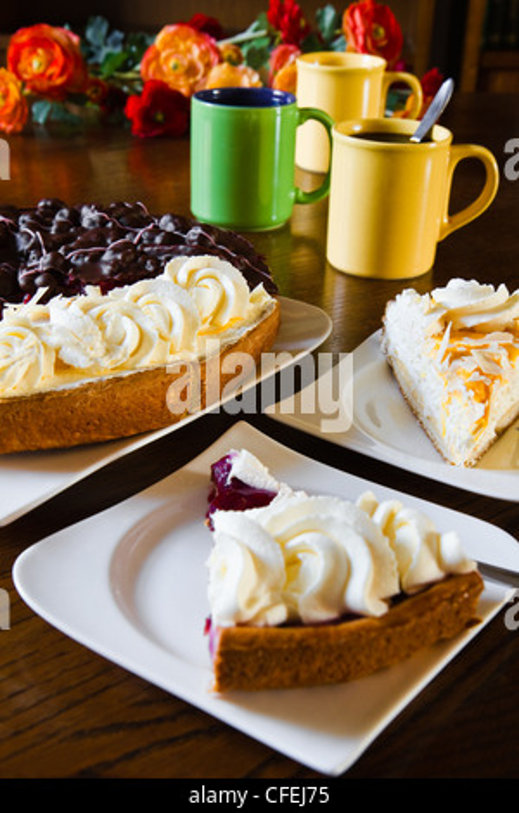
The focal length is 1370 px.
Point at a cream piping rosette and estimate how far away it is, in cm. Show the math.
Location: (213, 289)
Edge pixels: (175, 258), (243, 319)
Size in pixels = sqrt((243 - 175)^2 + (319 - 258)^2) = 91 px
Actual size ≈ 4.8 cm
Depth = focal length * actual size / size in pixels = 1370 * 4.8 / 91 = 72.3 cm
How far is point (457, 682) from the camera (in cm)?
57.0
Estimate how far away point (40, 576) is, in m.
0.585
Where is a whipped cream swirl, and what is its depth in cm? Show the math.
Location: (322, 557)
Edge pixels: (208, 564), (461, 547)
Size in pixels = sqrt((461 - 208)^2 + (564 - 547)^2) = 254 px
Actual size ≈ 10.5 cm
Depth = focal length * actual size / size in pixels = 1370 * 10.5 / 254 = 56.6 cm
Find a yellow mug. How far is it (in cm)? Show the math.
Location: (395, 196)
Edge pixels: (338, 268), (448, 130)
Size in pixels = sqrt((448 - 338)^2 + (268 - 130)^2) = 176 px
Actual size ≈ 11.4 cm
Depth = focal length * actual size / size in pixels = 1370 * 11.4 / 176 = 88.7 cm
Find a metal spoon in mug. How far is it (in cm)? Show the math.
Location: (433, 113)
Edge pixels: (416, 142), (452, 80)
Size in pixels = sqrt((452 - 416)^2 + (142 - 80)^2) = 72 px
Actual size ≈ 4.7 cm
Depth = focal length * actual size / size in pixels = 1370 * 4.7 / 72 = 89.4 cm
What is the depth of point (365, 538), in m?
0.567
